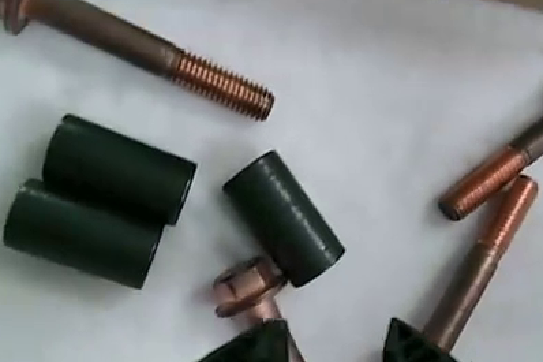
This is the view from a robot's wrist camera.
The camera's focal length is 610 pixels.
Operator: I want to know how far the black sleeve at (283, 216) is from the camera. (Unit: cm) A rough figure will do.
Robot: 16
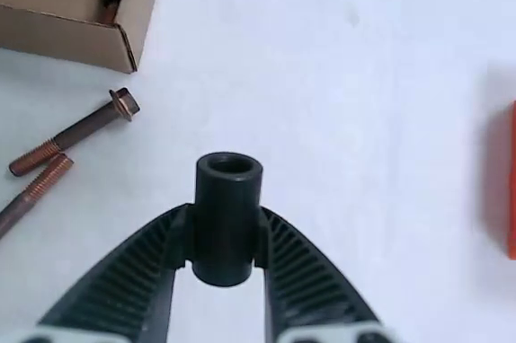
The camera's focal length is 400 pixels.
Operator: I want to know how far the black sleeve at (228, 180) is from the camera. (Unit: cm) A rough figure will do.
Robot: 11
